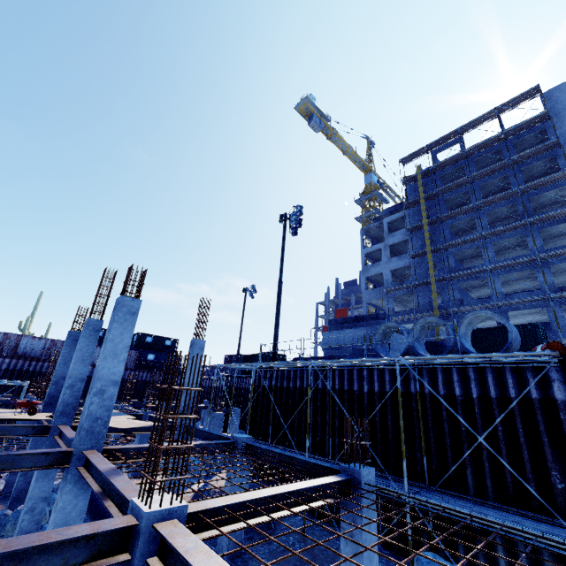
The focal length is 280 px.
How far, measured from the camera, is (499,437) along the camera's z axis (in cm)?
845

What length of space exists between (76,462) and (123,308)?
4014 millimetres

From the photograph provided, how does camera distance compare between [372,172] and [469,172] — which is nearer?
[469,172]

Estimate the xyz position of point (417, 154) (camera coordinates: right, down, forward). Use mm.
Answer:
(19733, -18827, 41406)

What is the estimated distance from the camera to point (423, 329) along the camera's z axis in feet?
40.0

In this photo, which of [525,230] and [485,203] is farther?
[485,203]

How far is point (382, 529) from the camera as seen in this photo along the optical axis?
9.97m

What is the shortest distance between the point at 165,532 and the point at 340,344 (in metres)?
15.0

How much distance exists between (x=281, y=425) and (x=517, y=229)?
32.3 meters

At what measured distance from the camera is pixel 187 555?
3.06 metres

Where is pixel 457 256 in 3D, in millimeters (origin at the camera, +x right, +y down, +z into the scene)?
(22122, -3416, 35844)

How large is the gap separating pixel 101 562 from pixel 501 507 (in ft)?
32.3

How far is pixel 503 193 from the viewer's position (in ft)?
101

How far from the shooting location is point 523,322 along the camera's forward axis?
33156 millimetres

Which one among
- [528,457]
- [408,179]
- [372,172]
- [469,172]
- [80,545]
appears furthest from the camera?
[372,172]

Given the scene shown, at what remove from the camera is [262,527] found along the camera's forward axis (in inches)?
450

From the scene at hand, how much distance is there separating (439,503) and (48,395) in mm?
17519

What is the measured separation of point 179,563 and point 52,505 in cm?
1628

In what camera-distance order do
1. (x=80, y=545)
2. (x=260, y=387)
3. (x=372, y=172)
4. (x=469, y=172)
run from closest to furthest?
(x=80, y=545), (x=260, y=387), (x=469, y=172), (x=372, y=172)

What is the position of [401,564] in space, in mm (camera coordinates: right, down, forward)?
(1440, 3410, 3426)

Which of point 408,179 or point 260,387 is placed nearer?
point 260,387

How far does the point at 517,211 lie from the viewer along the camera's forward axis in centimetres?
3322

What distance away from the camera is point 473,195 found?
34625mm
